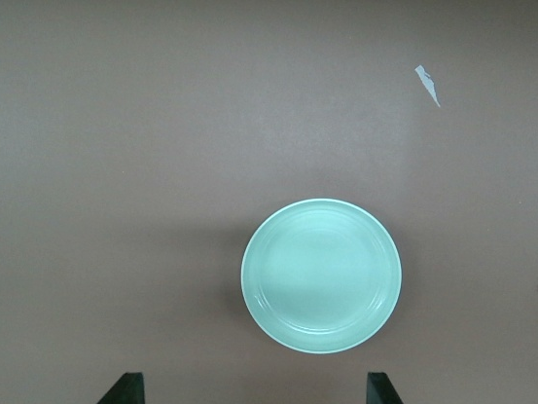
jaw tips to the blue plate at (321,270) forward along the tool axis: 12.6 inches
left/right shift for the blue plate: right: 2.5 inches
